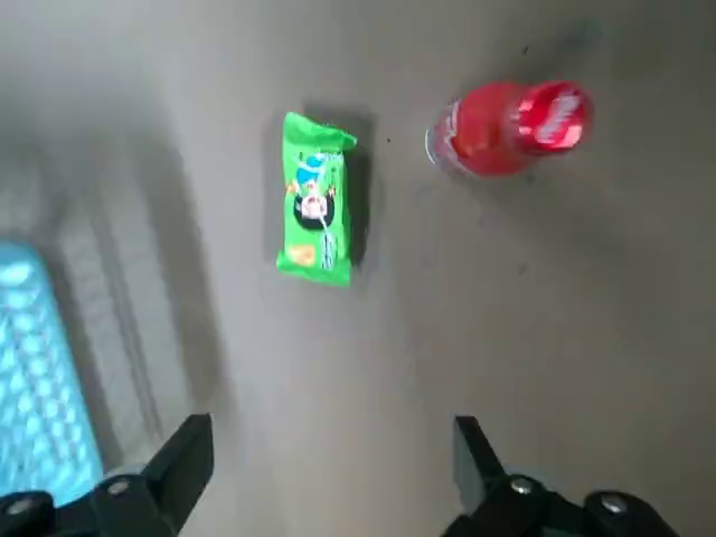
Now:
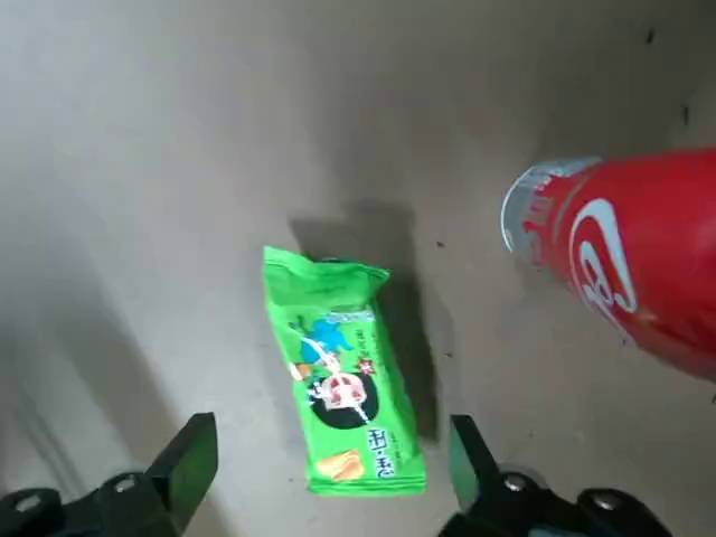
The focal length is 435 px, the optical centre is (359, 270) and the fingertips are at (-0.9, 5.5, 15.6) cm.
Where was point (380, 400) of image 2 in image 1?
[335, 215]
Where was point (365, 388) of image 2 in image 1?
[328, 206]
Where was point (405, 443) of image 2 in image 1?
[342, 247]
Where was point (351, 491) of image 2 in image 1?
[303, 275]
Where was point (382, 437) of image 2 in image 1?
[330, 240]
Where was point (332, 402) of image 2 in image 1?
[307, 211]
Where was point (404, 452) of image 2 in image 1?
[340, 252]
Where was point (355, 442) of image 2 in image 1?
[313, 240]
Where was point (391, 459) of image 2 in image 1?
[332, 255]
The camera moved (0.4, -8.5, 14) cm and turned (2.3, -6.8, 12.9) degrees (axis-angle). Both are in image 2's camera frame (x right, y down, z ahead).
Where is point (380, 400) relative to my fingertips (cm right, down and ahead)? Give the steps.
In image 1: (335, 215)
Lens distortion: small
Without the rotation = (335, 215) rotated by (-2.3, 6.8, -12.9) degrees = (377, 234)
Shift in y = 234 - 400 = -166 px
Pixels from centre = 234 - 270 = -36 px
Depth = (focal length * move down - pixels from centre * move ahead) / shift = (435 * (-8.5) - (-36) * 14) / (-166) = (-3697.5 - (-504)) / (-166) = -3193.5 / (-166) = 19.2 cm
Right of the camera = (x - centre x) * depth / focal length = (380 - 359) * 19.2 / 435 = 0.9 cm
Down from the camera = (y - centre y) * depth / focal length = (400 - 270) * 19.2 / 435 = 5.7 cm
From the fingertips = (right, down, depth) - fingertips = (0.9, 5.7, 19.2) - (-0.9, 5.5, 15.6) = (1.8, 0.2, 3.6) cm
Between the fingers? no
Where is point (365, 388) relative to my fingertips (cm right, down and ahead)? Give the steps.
In image 1: (328, 206)
Lens distortion: small
Without the rotation = (328, 206) rotated by (-2.3, 6.8, -12.9) degrees = (368, 226)
Shift in y = 226 - 388 = -162 px
Pixels from centre = 226 - 270 = -44 px
Depth = (focal length * move down - pixels from centre * move ahead) / shift = (435 * (-8.5) - (-44) * 14) / (-162) = (-3697.5 - (-616)) / (-162) = -3081.5 / (-162) = 19.0 cm
Right of the camera = (x - centre x) * depth / focal length = (365 - 359) * 19.0 / 435 = 0.3 cm
Down from the camera = (y - centre y) * depth / focal length = (388 - 270) * 19.0 / 435 = 5.2 cm
From the fingertips = (right, down, depth) - fingertips = (0.3, 5.2, 19.0) - (-0.9, 5.5, 15.6) = (1.2, -0.3, 3.4) cm
Between the fingers? no
